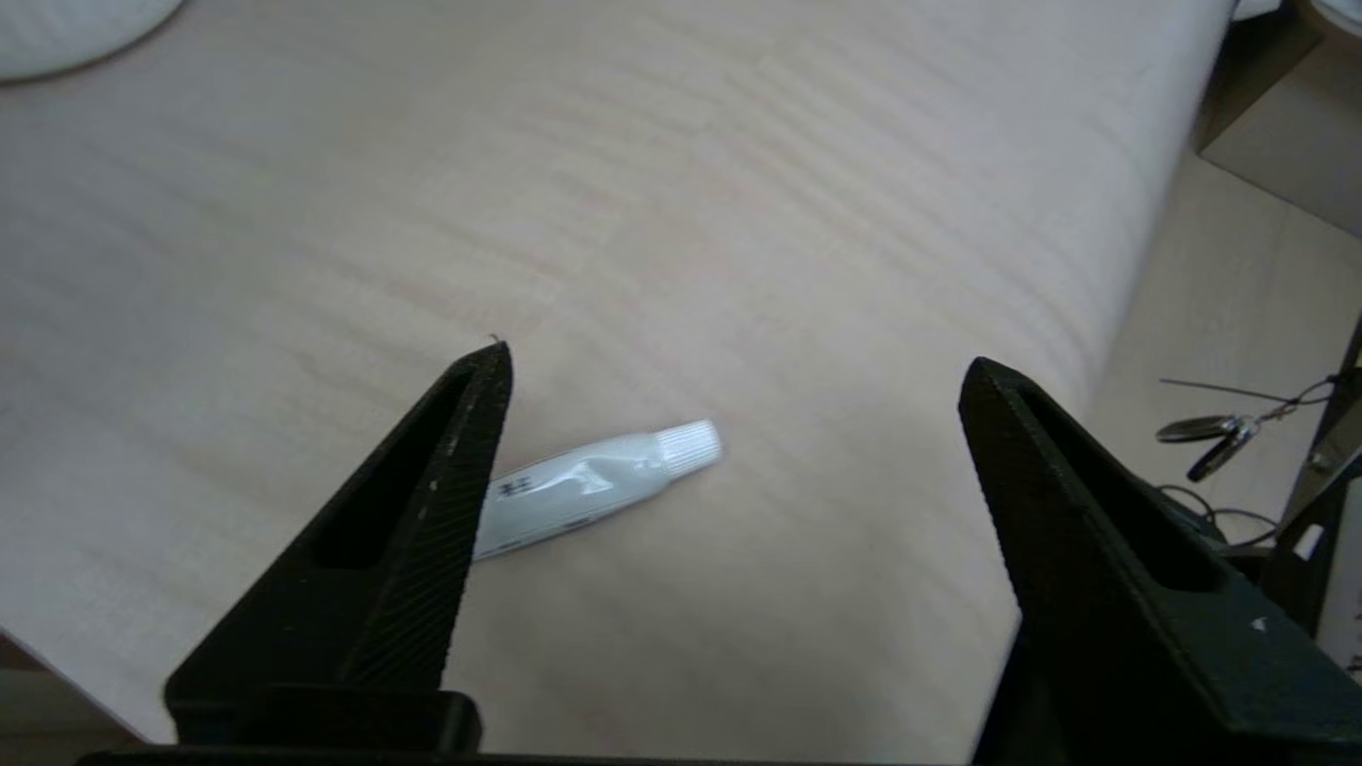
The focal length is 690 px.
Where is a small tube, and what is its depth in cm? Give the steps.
Position in the image: (555, 496)
Edge pixels: (577, 447), (602, 518)
Size in pixels = sqrt((602 - 577)^2 + (518 - 447)^2) = 75 px
Real size ≈ 1.4 cm
Depth = focal length * real size / size in pixels = 690 * 1.4 / 75 = 12.9 cm
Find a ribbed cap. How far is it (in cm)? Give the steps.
Position in the image: (693, 450)
Edge pixels: (662, 456), (719, 437)
Size in pixels = sqrt((719 - 662)^2 + (456 - 437)^2) = 60 px
Real size ≈ 1.2 cm
Depth = focal length * real size / size in pixels = 690 * 1.2 / 60 = 13.8 cm
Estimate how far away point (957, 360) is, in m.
0.164
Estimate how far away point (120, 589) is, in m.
0.120
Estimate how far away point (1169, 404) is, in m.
1.071
